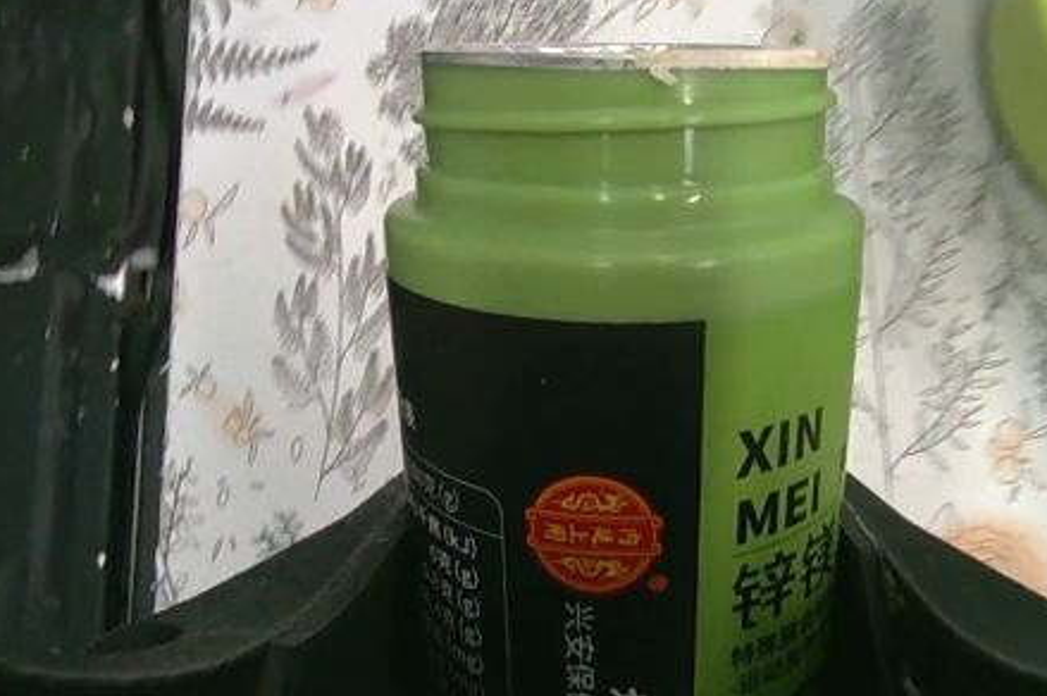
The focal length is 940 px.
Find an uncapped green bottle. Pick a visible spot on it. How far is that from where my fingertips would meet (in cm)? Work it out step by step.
Where the fingertips would meet: at (628, 465), depth ≈ 14.9 cm
Uncapped green bottle: at (623, 427), depth ≈ 8.2 cm
Forward = object depth - fingertip depth = 8.2 - 14.9 = -6.7 cm
Right of the fingertips ≈ 0.0 cm
Down from the fingertips ≈ -1.2 cm
Distance = sqrt(forward^2 + right^2 + down^2) = sqrt((-6.7)^2 + 0.0^2 + (-1.2)^2) = 6.8 cm
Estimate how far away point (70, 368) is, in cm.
26.0
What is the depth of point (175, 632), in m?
0.076
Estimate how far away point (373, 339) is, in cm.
26.6
